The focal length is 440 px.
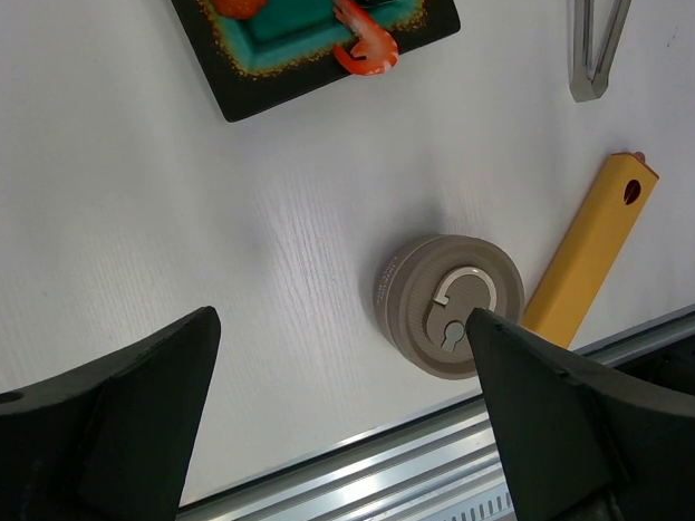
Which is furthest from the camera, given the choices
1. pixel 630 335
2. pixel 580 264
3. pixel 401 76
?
pixel 630 335

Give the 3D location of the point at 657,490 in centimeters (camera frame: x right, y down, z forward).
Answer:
(4.6, 3.4, 6.3)

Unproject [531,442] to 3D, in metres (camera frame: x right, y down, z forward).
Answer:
(0.044, 0.043, 0.102)

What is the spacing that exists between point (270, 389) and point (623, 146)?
427mm

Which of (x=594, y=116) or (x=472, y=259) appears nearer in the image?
(x=472, y=259)

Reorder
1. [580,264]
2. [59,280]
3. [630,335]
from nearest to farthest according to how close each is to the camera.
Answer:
1. [59,280]
2. [580,264]
3. [630,335]

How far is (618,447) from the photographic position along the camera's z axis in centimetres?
6.9

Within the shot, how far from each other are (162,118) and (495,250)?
0.912 ft

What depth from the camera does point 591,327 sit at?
0.466 metres

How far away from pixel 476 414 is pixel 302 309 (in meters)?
0.217

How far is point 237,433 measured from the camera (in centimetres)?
36.9

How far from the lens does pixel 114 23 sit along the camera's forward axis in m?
0.306

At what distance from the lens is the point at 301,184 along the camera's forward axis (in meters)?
0.358

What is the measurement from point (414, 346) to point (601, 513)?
0.866ft

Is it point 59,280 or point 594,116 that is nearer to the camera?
point 59,280

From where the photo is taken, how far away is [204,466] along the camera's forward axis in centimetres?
36.5

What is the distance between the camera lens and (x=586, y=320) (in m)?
0.462

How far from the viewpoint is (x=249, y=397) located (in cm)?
36.9

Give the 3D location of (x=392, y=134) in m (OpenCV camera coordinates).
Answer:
(0.038, -0.108, 0.374)

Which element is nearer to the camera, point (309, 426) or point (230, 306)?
point (230, 306)

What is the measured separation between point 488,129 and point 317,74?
0.169 metres

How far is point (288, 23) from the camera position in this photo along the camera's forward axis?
33.0cm

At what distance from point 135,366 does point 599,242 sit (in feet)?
1.450
